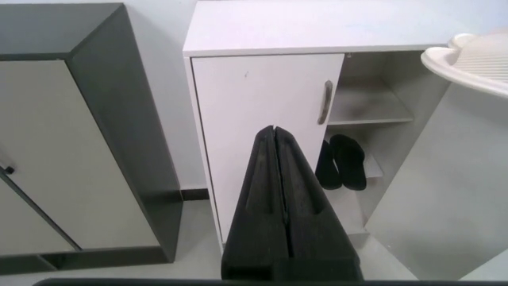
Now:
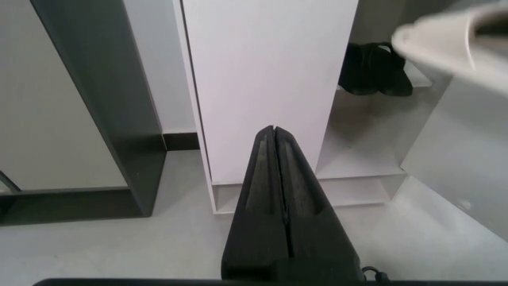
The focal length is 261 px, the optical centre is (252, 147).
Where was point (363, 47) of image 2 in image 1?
[334, 143]
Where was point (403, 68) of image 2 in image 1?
[363, 162]
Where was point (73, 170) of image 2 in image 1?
[122, 236]
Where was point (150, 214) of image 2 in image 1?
[173, 260]
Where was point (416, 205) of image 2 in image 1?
[379, 251]
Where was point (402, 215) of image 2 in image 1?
[368, 260]
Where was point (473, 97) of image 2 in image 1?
[405, 195]
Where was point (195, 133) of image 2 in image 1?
[206, 188]
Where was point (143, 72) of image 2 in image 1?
[168, 150]
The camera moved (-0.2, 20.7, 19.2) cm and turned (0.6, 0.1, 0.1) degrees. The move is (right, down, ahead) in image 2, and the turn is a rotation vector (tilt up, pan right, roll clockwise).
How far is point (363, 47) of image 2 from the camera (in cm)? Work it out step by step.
In image 1: (334, 143)
Lens distortion: small
Without the rotation = (334, 143) rotated by (-0.6, -0.1, -0.1) degrees = (333, 146)
Disparity in y = 146 - 47 = 99 px
Pixels from centre = 146 - 147 = -1 px
Depth = (focal length × move down - pixels from centre × move ahead) / disparity = (261 × 20.7 - (-1) × 19.2) / 99 = (5402.7 - (-19.2)) / 99 = 5421.9 / 99 = 54.8 cm
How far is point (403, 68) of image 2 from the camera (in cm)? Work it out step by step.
In image 1: (363, 162)
Lens distortion: small
Without the rotation = (363, 162) rotated by (-0.6, -0.1, -0.1) degrees = (363, 165)
Disparity in y = 165 - 68 = 97 px
Pixels from centre = 165 - 147 = 18 px
Depth = (focal length × move down - pixels from centre × move ahead) / disparity = (261 × 20.7 - 18 × 19.2) / 97 = (5402.7 - 345.6) / 97 = 5057.1 / 97 = 52.1 cm
